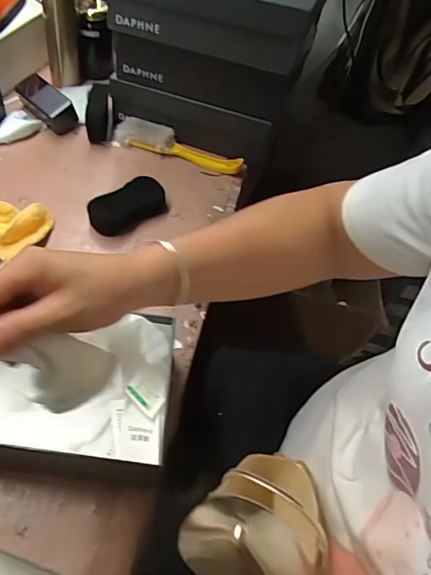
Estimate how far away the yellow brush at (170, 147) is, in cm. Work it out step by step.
Opposite edges: (116, 127), (245, 167)
Real size across the line of sight ≈ 24.3 cm
Apparent size = sqrt((245 - 116)^2 + (167 - 127)^2) = 135 px
Focal length ≈ 450 px
Depth = focal length * real size / apparent size = 450 * 24.3 / 135 = 81.0 cm
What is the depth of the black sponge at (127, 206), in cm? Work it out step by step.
Opposite edges: (90, 226), (164, 189)
Real size across the line of sight ≈ 12.9 cm
Apparent size = sqrt((164 - 90)^2 + (226 - 189)^2) = 83 px
Depth = focal length * real size / apparent size = 450 * 12.9 / 83 = 69.9 cm
